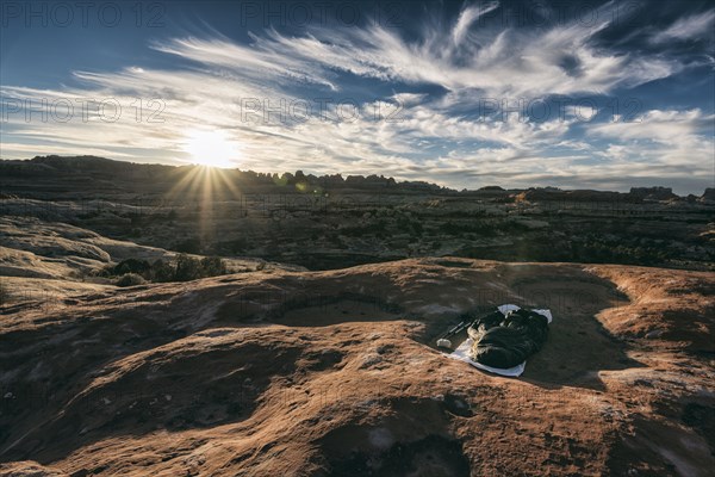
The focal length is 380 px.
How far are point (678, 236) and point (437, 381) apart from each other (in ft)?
157

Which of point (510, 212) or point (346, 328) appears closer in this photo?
point (346, 328)

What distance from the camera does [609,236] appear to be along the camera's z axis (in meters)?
41.9

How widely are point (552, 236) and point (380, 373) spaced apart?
1481 inches

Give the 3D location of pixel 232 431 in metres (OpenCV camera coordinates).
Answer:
(-1.53, 2.36, 4.71)

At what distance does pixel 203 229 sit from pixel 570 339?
37249 mm

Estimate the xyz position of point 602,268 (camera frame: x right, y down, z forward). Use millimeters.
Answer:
(7473, 927, 11719)

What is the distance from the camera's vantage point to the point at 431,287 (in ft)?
32.0

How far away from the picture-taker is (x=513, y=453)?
3771mm

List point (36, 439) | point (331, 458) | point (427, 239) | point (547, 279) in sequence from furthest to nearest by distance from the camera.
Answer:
point (427, 239), point (547, 279), point (36, 439), point (331, 458)

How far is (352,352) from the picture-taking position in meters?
6.37

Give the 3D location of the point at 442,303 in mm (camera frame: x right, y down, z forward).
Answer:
(1978, 1508, 8914)

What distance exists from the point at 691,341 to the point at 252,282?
960 centimetres

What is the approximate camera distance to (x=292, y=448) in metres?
3.83

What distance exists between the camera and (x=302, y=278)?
10.9 meters

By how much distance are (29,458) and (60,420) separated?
0.72 m

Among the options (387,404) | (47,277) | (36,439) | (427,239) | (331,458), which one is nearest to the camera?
(331,458)

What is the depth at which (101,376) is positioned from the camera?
256 inches

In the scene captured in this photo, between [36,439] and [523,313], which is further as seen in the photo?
[523,313]

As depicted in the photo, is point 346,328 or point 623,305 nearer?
point 346,328

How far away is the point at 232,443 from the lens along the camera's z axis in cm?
429

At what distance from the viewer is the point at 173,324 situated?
27.8 ft

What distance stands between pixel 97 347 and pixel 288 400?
4.80 m
